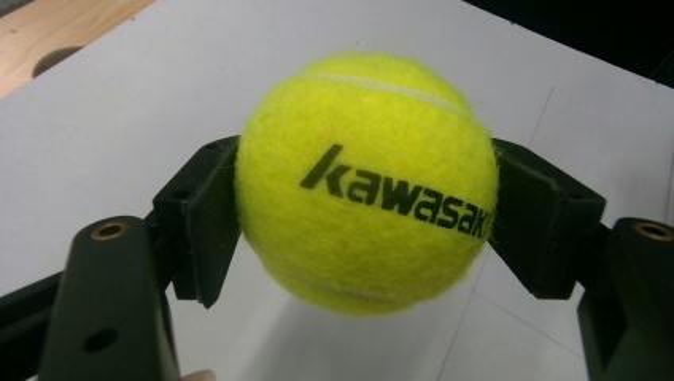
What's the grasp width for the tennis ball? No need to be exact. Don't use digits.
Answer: Seven centimetres
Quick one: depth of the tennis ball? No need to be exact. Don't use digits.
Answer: Eight centimetres
